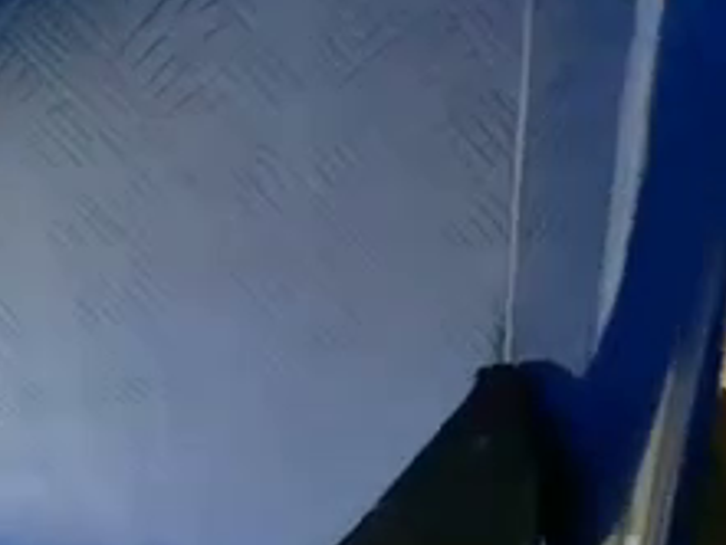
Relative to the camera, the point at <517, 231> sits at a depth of 115 millimetres.
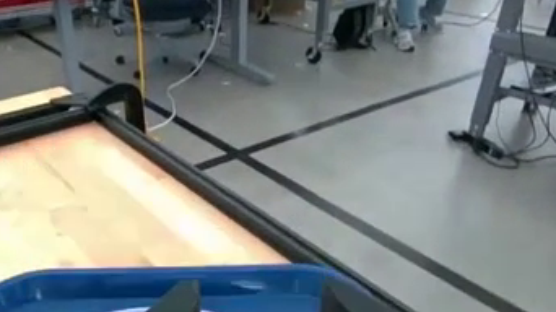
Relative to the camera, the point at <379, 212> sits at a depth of 2211 millimetres.
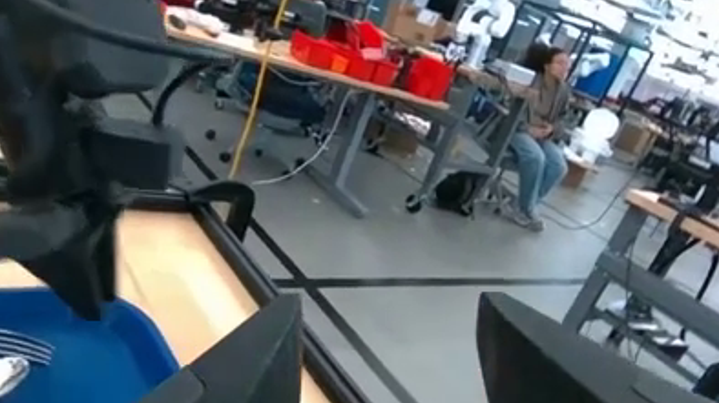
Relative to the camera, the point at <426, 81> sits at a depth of 3297 millimetres.
